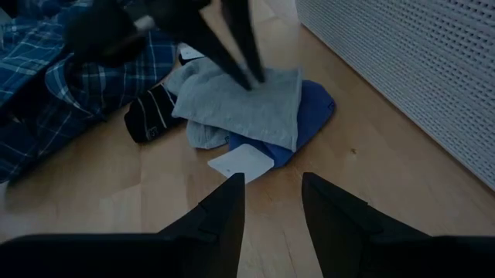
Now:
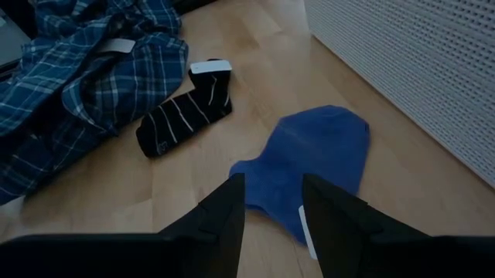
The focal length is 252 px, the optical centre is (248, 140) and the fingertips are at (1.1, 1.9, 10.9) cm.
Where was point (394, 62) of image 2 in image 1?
[389, 54]
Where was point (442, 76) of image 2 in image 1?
[439, 70]
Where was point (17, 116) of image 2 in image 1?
out of view
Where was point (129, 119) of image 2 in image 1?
[118, 104]
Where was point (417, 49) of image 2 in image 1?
[413, 41]
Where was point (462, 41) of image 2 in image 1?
[463, 32]
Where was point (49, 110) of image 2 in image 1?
[31, 92]
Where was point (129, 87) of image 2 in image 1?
[117, 71]
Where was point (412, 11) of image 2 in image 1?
[410, 0]
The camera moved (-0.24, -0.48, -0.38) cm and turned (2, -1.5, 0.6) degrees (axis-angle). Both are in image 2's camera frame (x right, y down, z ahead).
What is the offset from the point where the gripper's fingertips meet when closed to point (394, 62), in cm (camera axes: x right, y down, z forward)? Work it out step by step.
Match in image 1: (389, 54)
Lens distortion: small
Corrected for the turn = (389, 54) rotated by (-2, 1.5, -0.6) degrees = (395, 61)
Disparity in x = 395 − 394 = 1 px, too small to triangulate
Depth ≈ 21.6 cm
Right of the camera = (x − centre x) × depth ÷ focal length = (394 − 248) × 21.6 ÷ 252 = 12.5 cm
Down from the camera = (y − centre y) × depth ÷ focal length = (62 − 140) × 21.6 ÷ 252 = -6.7 cm
From the fingertips = (right, down, depth) − fingertips = (12.5, -6.7, 21.6) − (1.1, 1.9, 10.9) = (11.4, -8.6, 10.7) cm
Between the fingers? no
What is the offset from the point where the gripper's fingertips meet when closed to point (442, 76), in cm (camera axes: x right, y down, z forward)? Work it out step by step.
Match in image 1: (439, 70)
Lens distortion: small
Corrected for the turn = (439, 70) rotated by (-2, 1.5, -0.6) degrees = (447, 76)
Disparity in x = 447 − 442 = 5 px, too small to triangulate
Depth ≈ 17.2 cm
Right of the camera ≈ 13.4 cm
Down from the camera ≈ -4.4 cm
From the fingertips = (right, down, depth) − fingertips = (13.4, -4.4, 17.2) − (1.1, 1.9, 10.9) = (12.3, -6.3, 6.3) cm
Between the fingers? no
